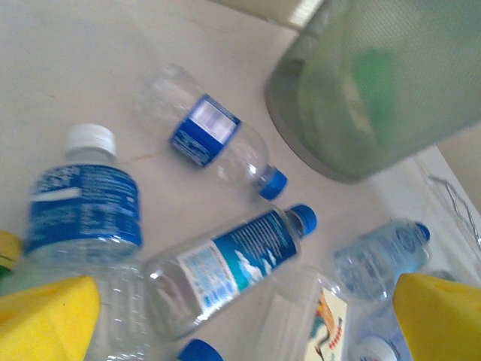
Q1. If the white cap at <92, 139> were shoved straight toward the teal label at <225, 267>, which way would it slide in the camera's view, right or left?
A1. right

Q2. Suppose a robot labels objects in order along a horizontal pass, and the white cap at <92, 139> gets a later label than the teal label at <225, 267>. Did it start at the left or right?
A2. right

Q3. Suppose you tipped the photo onto its side so its top edge faced right. Which of the teal label at <225, 267> or the dark blue label at <207, 131> would sit nearer the left edge?
A3. the teal label

